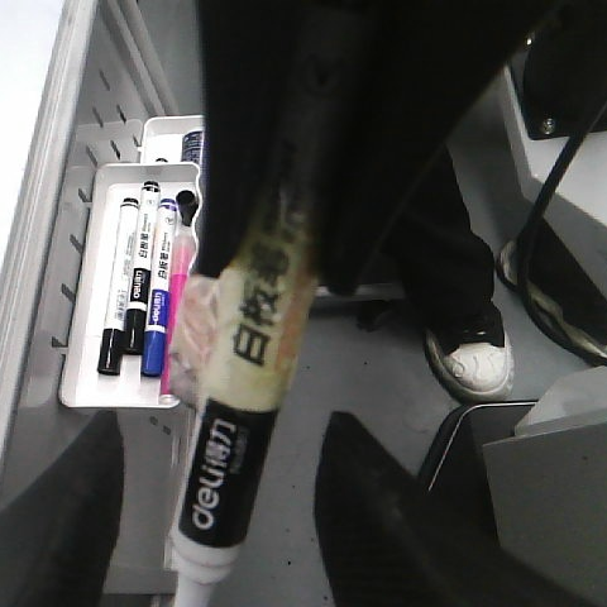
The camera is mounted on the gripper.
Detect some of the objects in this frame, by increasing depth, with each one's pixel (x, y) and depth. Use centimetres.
- white plastic tray: [81, 386]; 42.6 cm
- pink marker: [183, 249]; 47.0 cm
- white plastic tray: [163, 135]; 63.2 cm
- black and white shoe: [472, 357]; 100.4 cm

